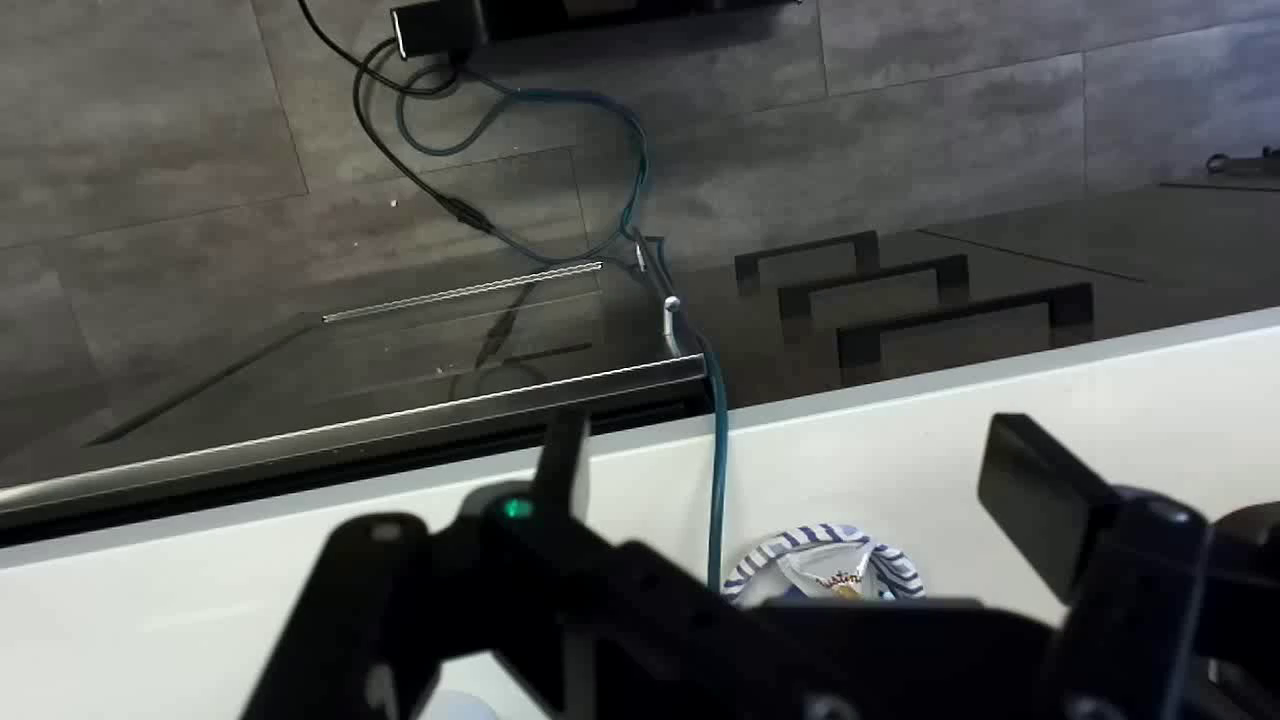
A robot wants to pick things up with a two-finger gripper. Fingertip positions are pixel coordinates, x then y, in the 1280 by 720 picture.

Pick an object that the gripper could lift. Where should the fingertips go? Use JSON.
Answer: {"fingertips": [[692, 489], [733, 493]]}

